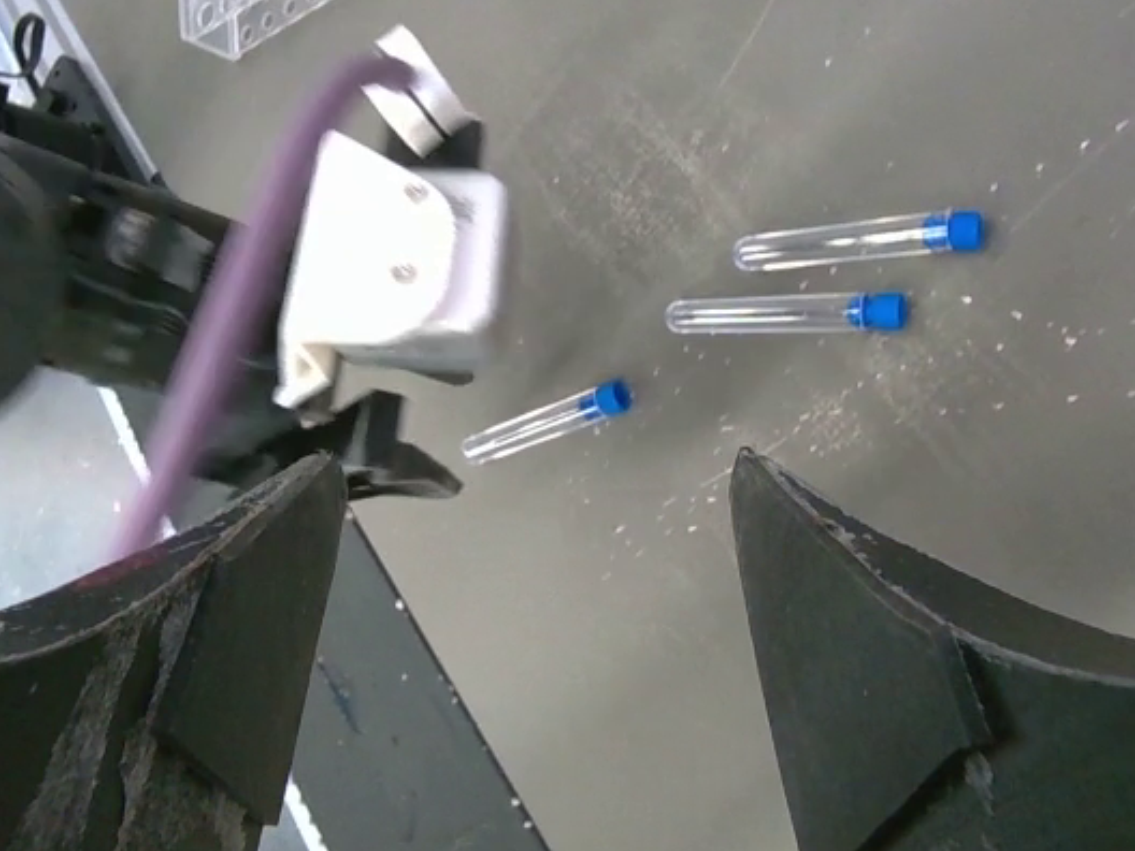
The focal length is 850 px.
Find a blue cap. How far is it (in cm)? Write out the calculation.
Position in the image: (882, 310)
Opposite edges: (848, 311), (908, 311)
Size in pixels = 908 - 848 = 60 px
Real size ≈ 1.9 cm
Depth = focal length * real size / size in pixels = 850 * 1.9 / 60 = 26.9 cm
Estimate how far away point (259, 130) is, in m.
0.49
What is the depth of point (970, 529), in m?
0.27
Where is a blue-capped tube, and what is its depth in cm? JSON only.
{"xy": [609, 400], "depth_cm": 33.8}
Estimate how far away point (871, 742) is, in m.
0.08
